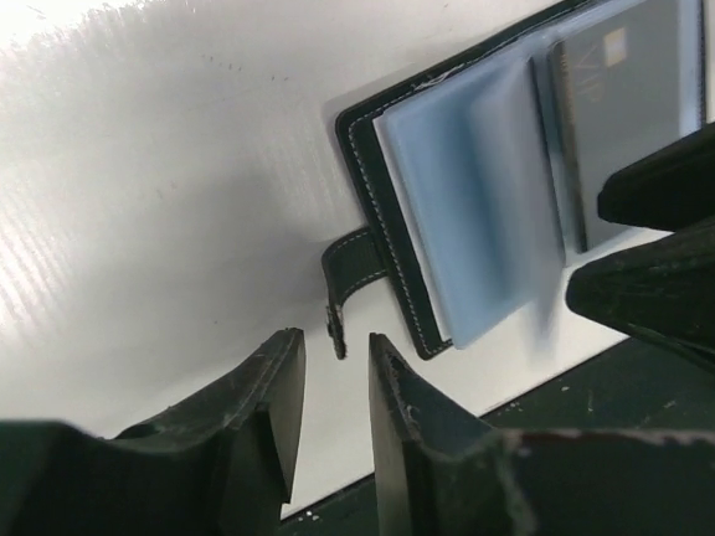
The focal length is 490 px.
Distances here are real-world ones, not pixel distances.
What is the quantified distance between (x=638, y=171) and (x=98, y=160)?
0.506 feet

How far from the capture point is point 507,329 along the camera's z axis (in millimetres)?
221

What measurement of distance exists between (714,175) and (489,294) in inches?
3.47

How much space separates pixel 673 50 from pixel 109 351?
24.0 cm

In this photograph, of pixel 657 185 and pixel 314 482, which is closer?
pixel 657 185

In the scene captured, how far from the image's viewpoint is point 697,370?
0.29 m

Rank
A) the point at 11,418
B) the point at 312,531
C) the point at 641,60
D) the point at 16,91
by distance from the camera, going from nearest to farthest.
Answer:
the point at 16,91, the point at 11,418, the point at 641,60, the point at 312,531

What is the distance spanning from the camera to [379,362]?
0.361ft

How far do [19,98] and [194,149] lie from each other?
0.04 m

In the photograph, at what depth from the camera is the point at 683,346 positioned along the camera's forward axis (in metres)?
0.12

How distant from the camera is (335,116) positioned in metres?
0.16

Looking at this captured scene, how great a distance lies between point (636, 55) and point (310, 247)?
0.15m

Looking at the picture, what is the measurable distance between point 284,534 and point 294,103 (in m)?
0.18

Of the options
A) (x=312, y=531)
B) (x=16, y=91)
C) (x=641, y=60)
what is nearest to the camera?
(x=16, y=91)

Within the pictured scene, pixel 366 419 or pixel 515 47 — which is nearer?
pixel 515 47

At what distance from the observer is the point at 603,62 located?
0.19m

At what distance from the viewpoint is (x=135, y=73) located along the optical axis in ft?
0.43

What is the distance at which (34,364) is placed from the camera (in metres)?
0.15

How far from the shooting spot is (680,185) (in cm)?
13.6

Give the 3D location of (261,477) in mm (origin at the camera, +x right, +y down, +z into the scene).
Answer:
(-17, 38, 86)

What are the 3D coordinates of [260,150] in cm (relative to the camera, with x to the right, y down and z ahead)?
(-3.0, -3.6, 15.2)

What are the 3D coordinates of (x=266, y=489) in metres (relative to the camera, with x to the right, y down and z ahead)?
(-0.017, 0.042, 0.090)

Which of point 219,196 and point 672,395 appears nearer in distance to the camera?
point 219,196
